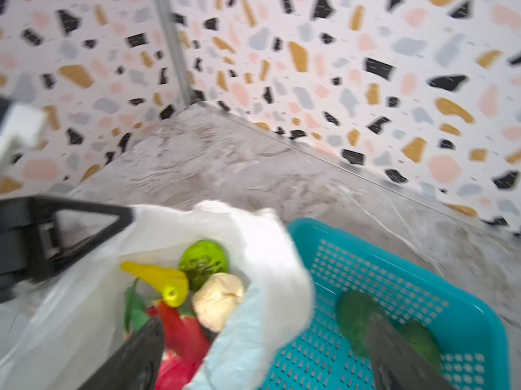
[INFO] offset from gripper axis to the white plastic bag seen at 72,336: 19cm left, 14cm down
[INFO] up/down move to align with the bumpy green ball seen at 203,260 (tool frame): 16cm down
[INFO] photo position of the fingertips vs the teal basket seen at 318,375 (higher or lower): higher
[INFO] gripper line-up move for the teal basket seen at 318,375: 7cm right, 26cm down
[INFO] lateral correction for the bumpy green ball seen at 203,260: left
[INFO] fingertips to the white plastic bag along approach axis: 9cm
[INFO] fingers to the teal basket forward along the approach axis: 12cm
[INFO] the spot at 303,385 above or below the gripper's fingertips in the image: below
